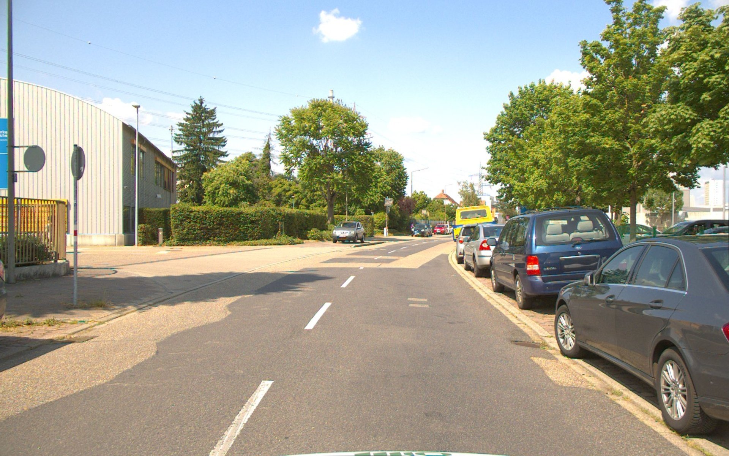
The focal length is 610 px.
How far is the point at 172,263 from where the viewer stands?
2130 centimetres

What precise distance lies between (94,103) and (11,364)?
34.0 metres

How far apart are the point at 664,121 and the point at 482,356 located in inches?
350

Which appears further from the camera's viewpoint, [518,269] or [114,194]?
[114,194]

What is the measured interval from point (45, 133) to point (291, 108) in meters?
23.3

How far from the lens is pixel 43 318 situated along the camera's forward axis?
9.66 metres

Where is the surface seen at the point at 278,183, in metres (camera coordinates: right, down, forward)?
(-11.73, -4.98, 77.97)

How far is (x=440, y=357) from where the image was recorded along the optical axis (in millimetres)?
6953

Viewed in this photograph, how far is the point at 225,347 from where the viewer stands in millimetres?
7384

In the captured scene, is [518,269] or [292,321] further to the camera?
[518,269]

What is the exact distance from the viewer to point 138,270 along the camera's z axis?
60.6ft

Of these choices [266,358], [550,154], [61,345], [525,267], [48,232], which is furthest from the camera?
[550,154]

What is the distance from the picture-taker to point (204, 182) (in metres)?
79.2

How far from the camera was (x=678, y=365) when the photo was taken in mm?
4862

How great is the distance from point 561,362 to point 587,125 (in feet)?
47.4

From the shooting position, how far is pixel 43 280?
48.7 ft

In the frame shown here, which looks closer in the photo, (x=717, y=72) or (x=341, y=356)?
(x=341, y=356)

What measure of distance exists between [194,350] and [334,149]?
152 ft

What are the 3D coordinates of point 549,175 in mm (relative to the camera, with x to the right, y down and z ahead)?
(9940, -2577, 33951)

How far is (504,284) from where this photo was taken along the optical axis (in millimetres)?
14297

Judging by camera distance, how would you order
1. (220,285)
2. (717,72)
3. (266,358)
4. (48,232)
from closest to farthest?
(266,358) < (717,72) < (220,285) < (48,232)

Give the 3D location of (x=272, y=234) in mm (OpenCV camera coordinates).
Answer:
(-6616, 670, 41604)

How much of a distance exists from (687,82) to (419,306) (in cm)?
809
